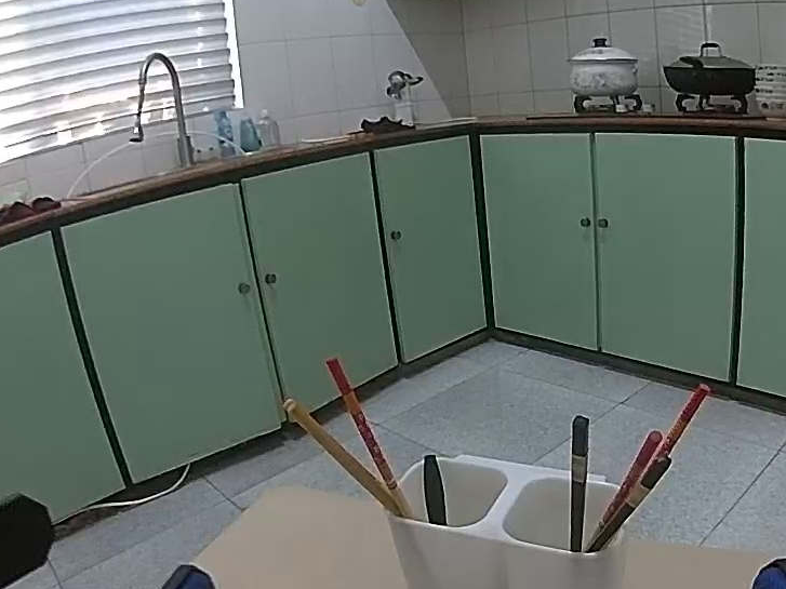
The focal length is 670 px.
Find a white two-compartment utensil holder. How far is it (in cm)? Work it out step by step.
Position in the image: (497, 565)
Edges: (396, 545), (621, 583)
Apparent size = √((621 - 396)² + (583 - 545)²) = 228 px
True size ≈ 14.4 cm
Distance from the camera = focal length × true size / apparent size = 670 × 14.4 / 228 = 42.3 cm
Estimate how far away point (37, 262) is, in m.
1.259
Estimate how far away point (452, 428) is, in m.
1.845
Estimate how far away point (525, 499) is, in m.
0.420
